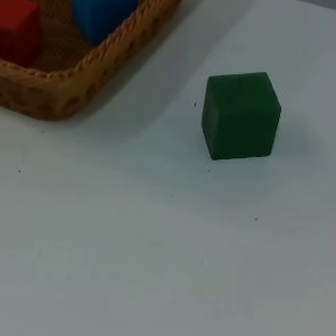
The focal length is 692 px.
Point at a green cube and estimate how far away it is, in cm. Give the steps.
Position in the image: (239, 115)
Edges: (238, 74), (244, 158)
Size in the image = sqrt((244 - 238)^2 + (158 - 74)^2) = 84 px
Real size: about 6.7 cm
Depth = focal length * real size / size in the image = 692 * 6.7 / 84 = 55.2 cm
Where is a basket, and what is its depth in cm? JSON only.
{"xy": [38, 89], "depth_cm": 57.8}
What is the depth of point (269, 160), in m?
0.58
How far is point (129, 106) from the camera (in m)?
0.63
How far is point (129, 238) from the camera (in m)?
0.53
